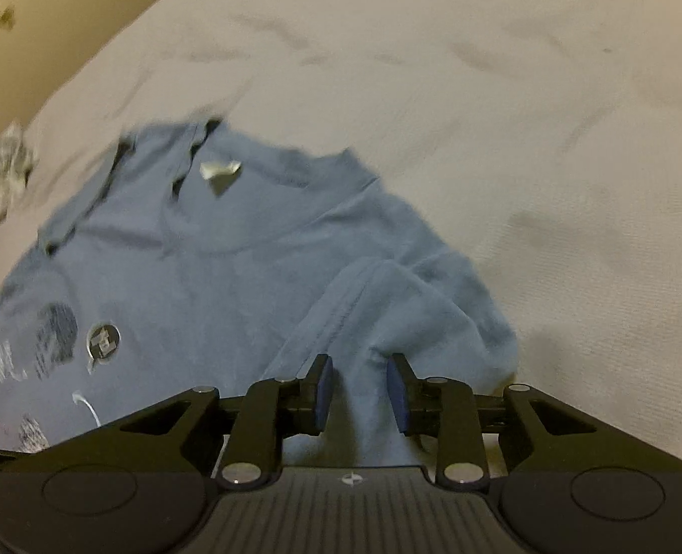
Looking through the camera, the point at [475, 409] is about 0.080 metres away.
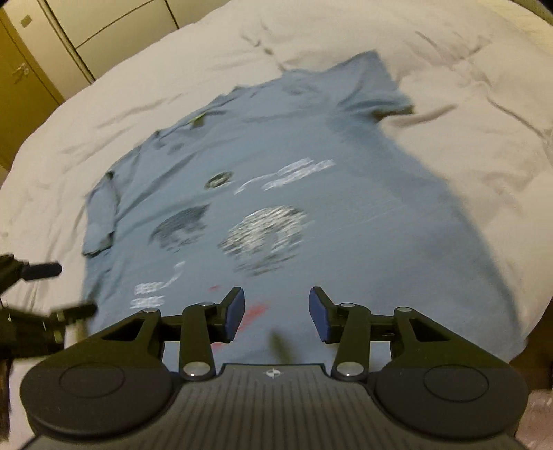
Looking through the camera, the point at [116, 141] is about 0.479 metres away.
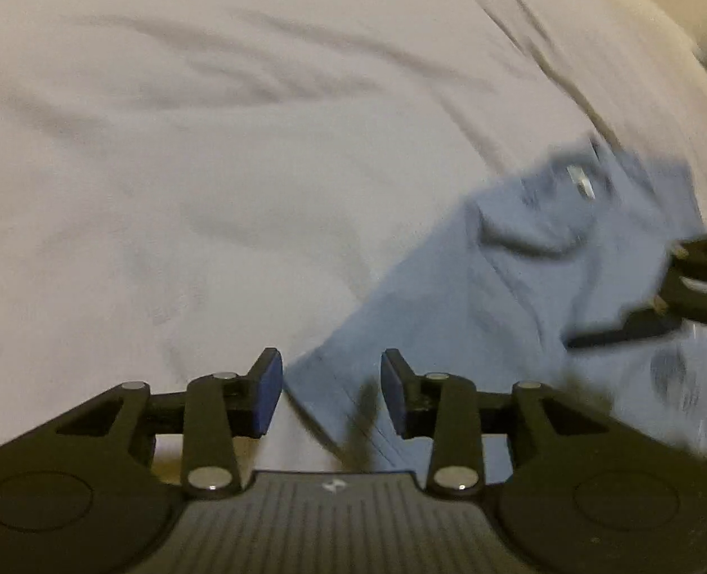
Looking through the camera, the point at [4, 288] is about 0.139 metres away.
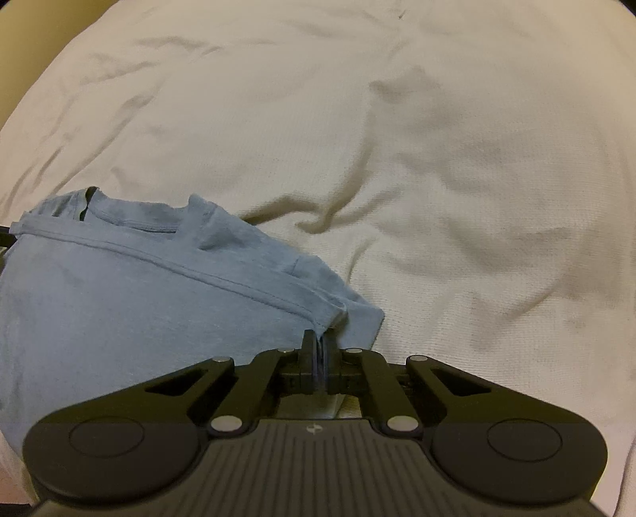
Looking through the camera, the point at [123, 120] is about 0.299 metres away.
